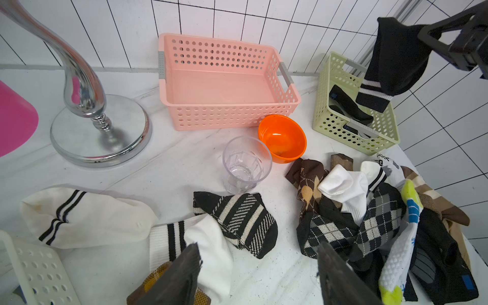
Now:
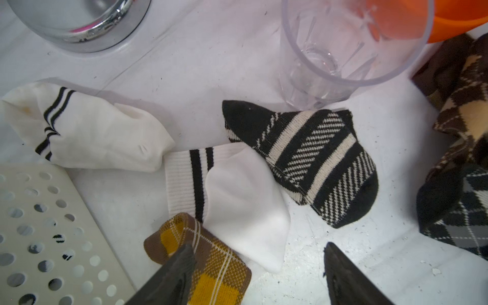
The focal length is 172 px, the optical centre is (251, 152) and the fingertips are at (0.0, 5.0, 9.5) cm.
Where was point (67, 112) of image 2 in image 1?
[80, 206]
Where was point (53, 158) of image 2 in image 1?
[55, 241]
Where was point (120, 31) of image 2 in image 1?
[125, 157]
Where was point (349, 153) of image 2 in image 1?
[261, 214]
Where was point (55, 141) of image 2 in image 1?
[66, 227]
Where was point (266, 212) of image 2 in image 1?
[218, 255]
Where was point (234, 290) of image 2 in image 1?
out of view
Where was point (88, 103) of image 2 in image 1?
[98, 199]
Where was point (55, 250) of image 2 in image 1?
out of view
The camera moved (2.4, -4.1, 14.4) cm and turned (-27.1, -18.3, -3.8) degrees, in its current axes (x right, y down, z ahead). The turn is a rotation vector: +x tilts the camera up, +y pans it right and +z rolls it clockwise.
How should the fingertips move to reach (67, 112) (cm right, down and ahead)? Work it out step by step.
In image 1: (80, 206)
Lens distortion: small
Without the rotation = (80, 206) rotated by (27.1, 18.3, 3.8) degrees = (167, 112)
Disparity in x = 167 − 67 = 100 px
Pixels from centre = 167 − 251 = -84 px
Depth = (focal length × move right − pixels from centre × move ahead) ÷ disparity = (172 × 2.4 − (-84) × 14.4) ÷ 100 = (412.8 − (-1209.6)) ÷ 100 = 1622.4 ÷ 100 = 16.2 cm
Right of the camera ≈ -17.5 cm
Down from the camera ≈ -3.6 cm
Offset = (right, down, depth) − fingertips = (-17.5, -3.6, 16.2) − (0.0, 5.0, 9.5) = (-17.5, -8.6, 6.7) cm
Between the fingers? no
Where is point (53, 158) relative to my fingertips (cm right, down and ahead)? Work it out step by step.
In image 1: (55, 241)
Lens distortion: small
Without the rotation = (55, 241) rotated by (27.1, 18.3, 3.8) degrees = (158, 136)
Disparity in x = 158 − 53 = 105 px
Pixels from centre = 158 − 251 = -93 px
Depth = (focal length × move right − pixels from centre × move ahead) ÷ disparity = (172 × 2.4 − (-93) × 14.4) ÷ 105 = (412.8 − (-1339.2)) ÷ 105 = 1752 ÷ 105 = 16.7 cm
Right of the camera ≈ -19.4 cm
Down from the camera ≈ 0.5 cm
Offset = (right, down, depth) − fingertips = (-19.4, 0.5, 16.7) − (0.0, 5.0, 9.5) = (-19.4, -4.5, 7.2) cm
Between the fingers? no
